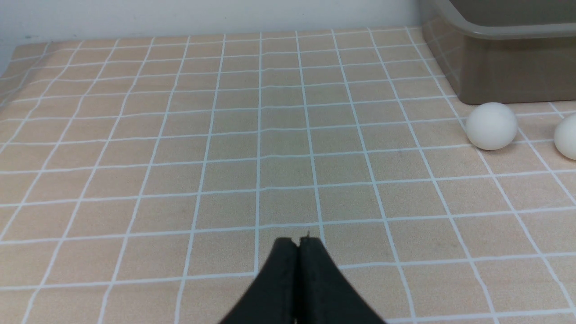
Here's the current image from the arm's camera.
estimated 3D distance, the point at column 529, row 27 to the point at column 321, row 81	20.0 cm
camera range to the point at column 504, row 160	34.1 cm
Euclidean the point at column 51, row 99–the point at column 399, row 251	39.0 cm
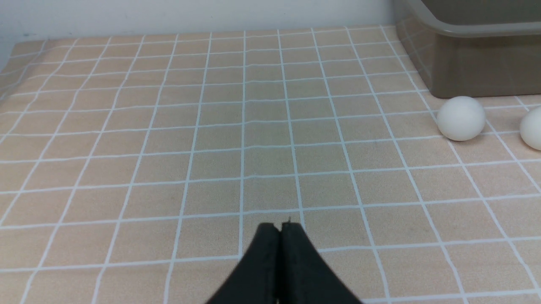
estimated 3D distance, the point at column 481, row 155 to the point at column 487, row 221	7.6 cm
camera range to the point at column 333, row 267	26.1 cm
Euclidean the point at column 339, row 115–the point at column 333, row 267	17.6 cm
